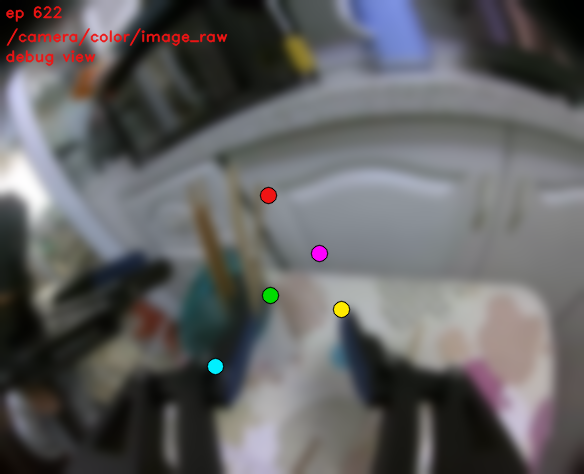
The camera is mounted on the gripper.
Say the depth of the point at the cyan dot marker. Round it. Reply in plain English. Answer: Around 3 inches.
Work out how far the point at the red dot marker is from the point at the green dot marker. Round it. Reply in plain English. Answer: Around 9 inches.
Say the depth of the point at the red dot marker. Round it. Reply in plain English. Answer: Somewhere near 15 inches.
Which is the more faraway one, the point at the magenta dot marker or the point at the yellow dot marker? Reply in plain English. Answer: My answer is the point at the magenta dot marker.
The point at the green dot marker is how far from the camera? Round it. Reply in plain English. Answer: Close to 8 inches.
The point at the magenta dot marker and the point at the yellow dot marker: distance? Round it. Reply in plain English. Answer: That's roughly 7 inches.
